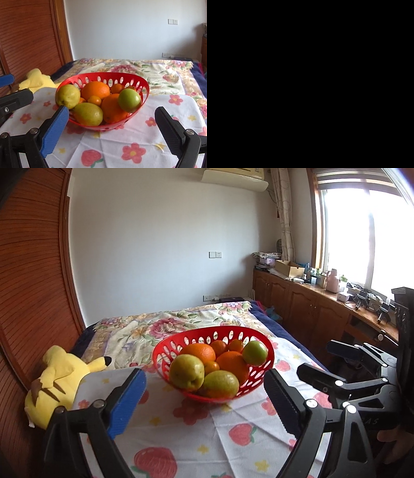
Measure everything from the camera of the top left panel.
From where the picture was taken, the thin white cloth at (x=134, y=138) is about 26.8cm away.
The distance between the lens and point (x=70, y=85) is 27.4cm.
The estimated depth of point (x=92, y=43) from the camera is 218.4cm.
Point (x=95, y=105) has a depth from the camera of 27.0cm.
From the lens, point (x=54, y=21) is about 107.5cm away.
